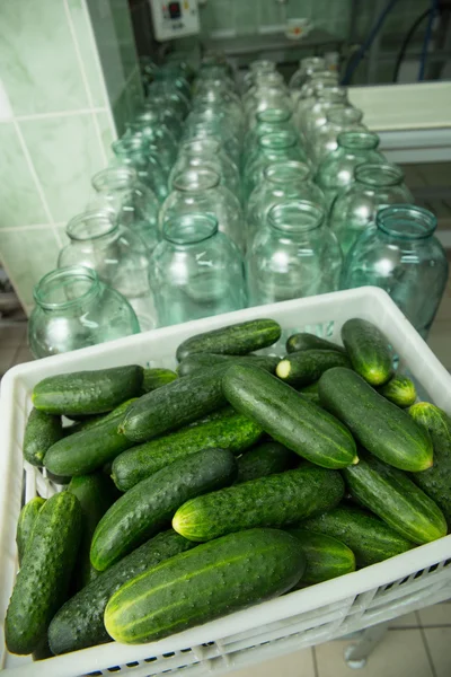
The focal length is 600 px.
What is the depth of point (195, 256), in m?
0.772
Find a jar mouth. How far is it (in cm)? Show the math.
Pixel: (65, 287)
Edges: (34, 298), (97, 277)
Apparent span = √((97 − 34)² + (298 − 277)²) = 66 px
Actual span ≈ 8.4 cm
Distance from the camera = focal length × actual span ÷ apparent span = 600 × 8.4 ÷ 66 = 76.4 cm
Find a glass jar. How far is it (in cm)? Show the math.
Pixel: (401, 262)
Edges: (380, 210), (430, 327)
Apparent span = √((430 − 380)² + (327 − 210)²) = 127 px
Actual span ≈ 16.7 cm
Distance from the camera = focal length × actual span ÷ apparent span = 600 × 16.7 ÷ 127 = 78.9 cm
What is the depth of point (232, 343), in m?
0.674
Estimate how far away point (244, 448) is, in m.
0.601
